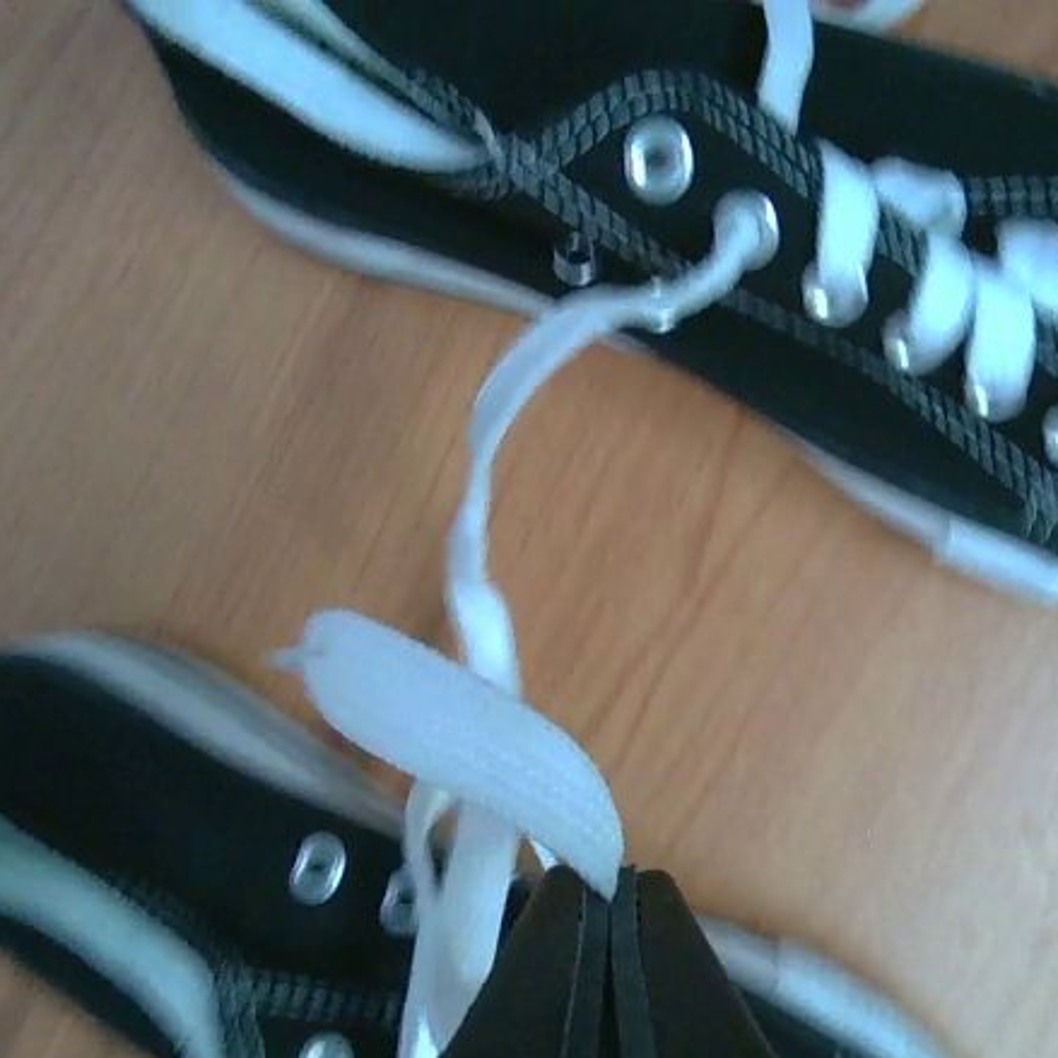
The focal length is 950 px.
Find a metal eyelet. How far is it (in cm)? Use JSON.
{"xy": [656, 145], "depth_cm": 14.7}
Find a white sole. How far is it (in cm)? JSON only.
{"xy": [208, 709], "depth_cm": 18.3}
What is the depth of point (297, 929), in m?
0.168
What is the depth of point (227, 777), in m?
0.173
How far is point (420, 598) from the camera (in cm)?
20.3
